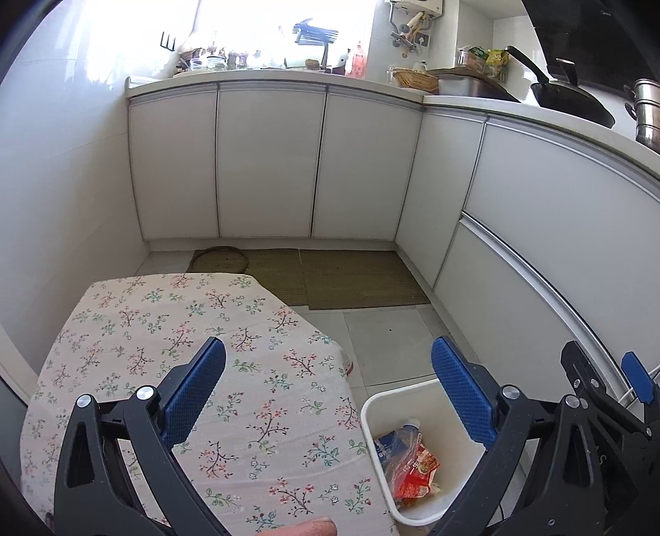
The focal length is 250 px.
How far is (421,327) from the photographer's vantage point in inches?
33.19

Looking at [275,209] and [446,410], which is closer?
[446,410]

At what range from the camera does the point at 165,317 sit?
1.311ft

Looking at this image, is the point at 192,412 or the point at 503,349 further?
the point at 503,349

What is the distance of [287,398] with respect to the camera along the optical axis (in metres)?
0.328

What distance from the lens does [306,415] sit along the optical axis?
1.016 feet

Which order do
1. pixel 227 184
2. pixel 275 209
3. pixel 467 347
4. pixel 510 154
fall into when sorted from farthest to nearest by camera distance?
pixel 275 209
pixel 227 184
pixel 467 347
pixel 510 154

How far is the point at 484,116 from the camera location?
1.768 feet

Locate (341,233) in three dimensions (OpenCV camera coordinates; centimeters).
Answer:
(5.2, -15.8, 111.8)

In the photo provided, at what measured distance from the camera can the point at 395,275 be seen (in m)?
1.085

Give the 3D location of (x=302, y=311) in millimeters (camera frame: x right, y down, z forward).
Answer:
(-90, 141, 851)

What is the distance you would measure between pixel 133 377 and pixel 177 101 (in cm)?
90.3

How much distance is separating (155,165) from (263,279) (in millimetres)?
651

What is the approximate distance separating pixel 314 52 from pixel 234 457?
147.8cm

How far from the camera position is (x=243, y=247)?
1.094 m

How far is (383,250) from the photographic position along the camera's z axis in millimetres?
1243

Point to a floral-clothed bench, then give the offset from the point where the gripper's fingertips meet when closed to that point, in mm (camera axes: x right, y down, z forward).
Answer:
(173, 330), offset (-276, 73, 252)

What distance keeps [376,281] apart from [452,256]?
353 millimetres
